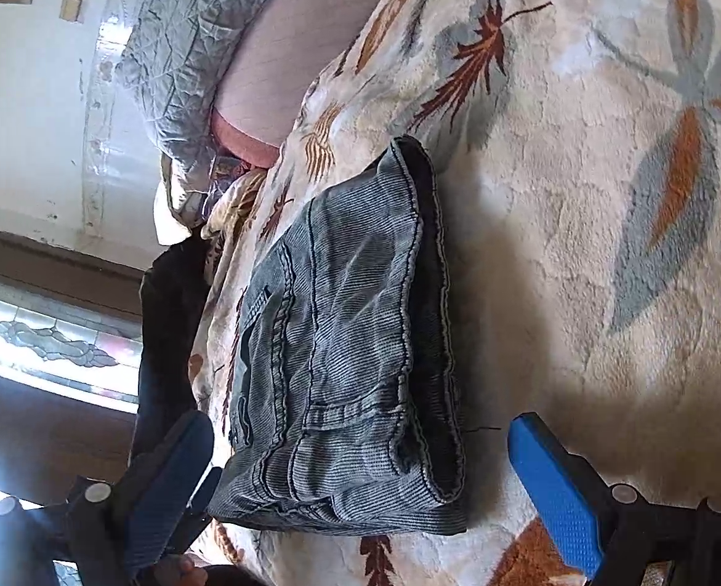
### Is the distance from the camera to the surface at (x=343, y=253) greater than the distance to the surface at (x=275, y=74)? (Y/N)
N

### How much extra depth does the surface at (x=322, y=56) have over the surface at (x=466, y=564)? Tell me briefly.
44.8cm behind.

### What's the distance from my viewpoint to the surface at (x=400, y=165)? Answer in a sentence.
I'd estimate 18.3cm.

